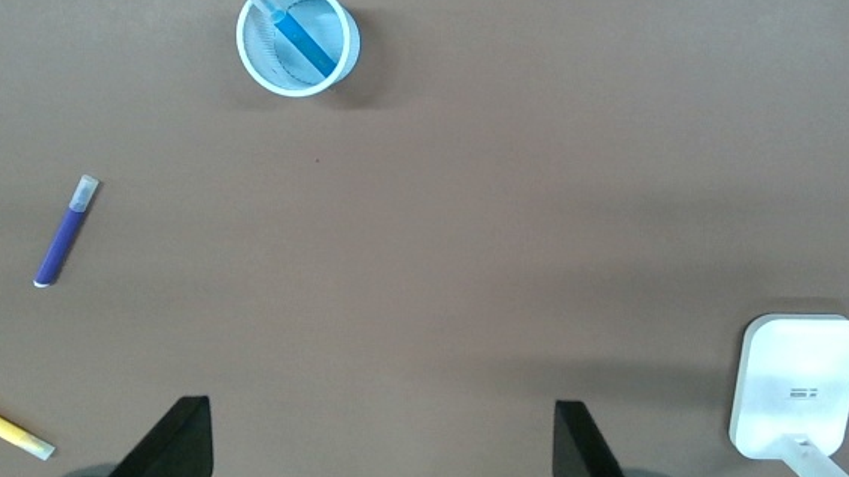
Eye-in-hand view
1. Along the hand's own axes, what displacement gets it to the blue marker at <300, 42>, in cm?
left 9.2 cm, up 15.5 cm, forward 34.7 cm
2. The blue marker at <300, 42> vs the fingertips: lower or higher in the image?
higher
